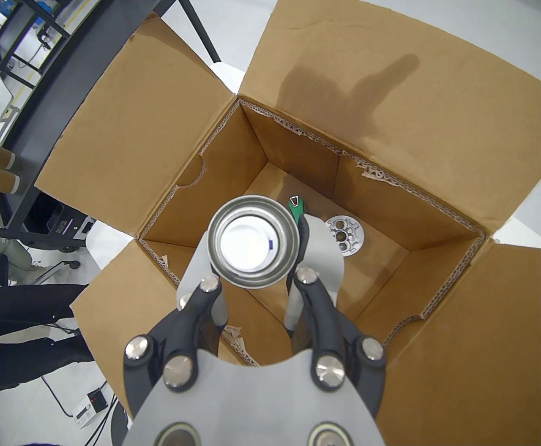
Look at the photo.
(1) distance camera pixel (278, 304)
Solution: 34.5 centimetres
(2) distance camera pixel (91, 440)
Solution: 112.4 centimetres
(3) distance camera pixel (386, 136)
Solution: 17.9 centimetres
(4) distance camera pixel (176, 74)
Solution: 22.1 centimetres
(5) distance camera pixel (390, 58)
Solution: 16.7 centimetres
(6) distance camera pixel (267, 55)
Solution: 22.6 centimetres
